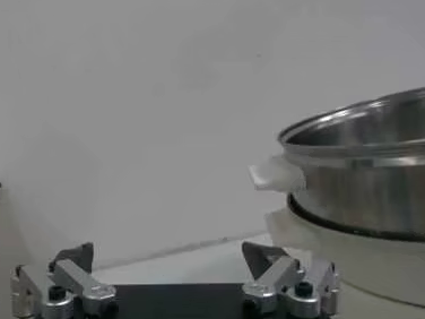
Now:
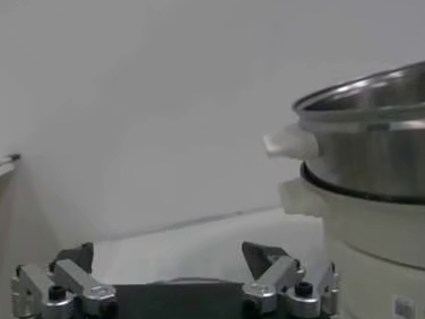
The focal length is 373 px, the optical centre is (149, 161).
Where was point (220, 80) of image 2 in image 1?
[204, 108]
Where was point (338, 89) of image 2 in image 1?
[321, 119]
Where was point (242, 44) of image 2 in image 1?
[224, 73]
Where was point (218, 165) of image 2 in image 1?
[203, 192]
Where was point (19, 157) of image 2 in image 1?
[0, 186]
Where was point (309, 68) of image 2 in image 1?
[290, 96]
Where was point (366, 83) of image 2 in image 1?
[348, 112]
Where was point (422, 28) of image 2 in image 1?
[395, 58]
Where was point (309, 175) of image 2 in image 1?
[296, 207]
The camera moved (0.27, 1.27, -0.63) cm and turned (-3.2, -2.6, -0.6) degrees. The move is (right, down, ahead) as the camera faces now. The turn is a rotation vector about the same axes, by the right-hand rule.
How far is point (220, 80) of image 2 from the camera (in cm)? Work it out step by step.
Match in image 1: (204, 108)
Lens distortion: small
Corrected for the turn = (204, 108) rotated by (3.2, 2.6, 0.6) degrees = (223, 87)
Shift in y = 87 - 80 = 7 px, too small to triangulate
Depth ≈ 67.6 cm
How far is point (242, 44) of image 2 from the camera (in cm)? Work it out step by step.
Match in image 1: (224, 73)
Lens distortion: small
Corrected for the turn = (224, 73) rotated by (3.2, 2.6, 0.6) degrees = (244, 51)
Shift in y = 51 - 44 = 7 px, too small to triangulate
Depth ≈ 65.7 cm
